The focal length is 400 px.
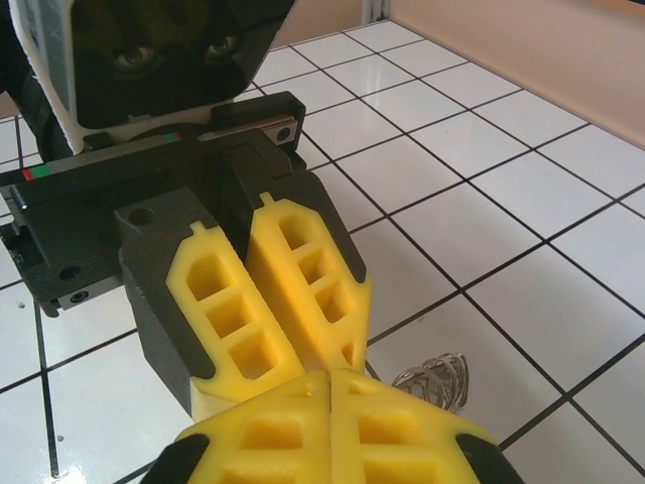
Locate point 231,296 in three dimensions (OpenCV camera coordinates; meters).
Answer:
(-0.023, 0.013, 0.101)

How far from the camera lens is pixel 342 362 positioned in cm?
10.7

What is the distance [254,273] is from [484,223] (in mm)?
295

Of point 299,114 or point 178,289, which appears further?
point 299,114

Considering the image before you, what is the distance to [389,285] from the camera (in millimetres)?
322

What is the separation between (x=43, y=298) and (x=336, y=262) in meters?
0.087

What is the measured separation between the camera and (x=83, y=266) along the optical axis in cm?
11.6

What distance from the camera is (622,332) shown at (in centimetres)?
28.9

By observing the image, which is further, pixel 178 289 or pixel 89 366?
pixel 89 366

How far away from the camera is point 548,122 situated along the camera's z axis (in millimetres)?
472

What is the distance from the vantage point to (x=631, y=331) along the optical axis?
28.9 centimetres

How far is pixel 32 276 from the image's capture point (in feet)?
0.369

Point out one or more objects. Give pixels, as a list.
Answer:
- keyring (435, 378)

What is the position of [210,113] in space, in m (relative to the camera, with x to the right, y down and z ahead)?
(-0.037, -0.044, 0.131)

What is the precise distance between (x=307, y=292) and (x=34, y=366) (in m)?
0.275

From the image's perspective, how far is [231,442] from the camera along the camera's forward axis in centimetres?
6.3

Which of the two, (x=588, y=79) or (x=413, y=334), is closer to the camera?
(x=413, y=334)

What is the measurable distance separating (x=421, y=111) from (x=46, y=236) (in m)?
0.472
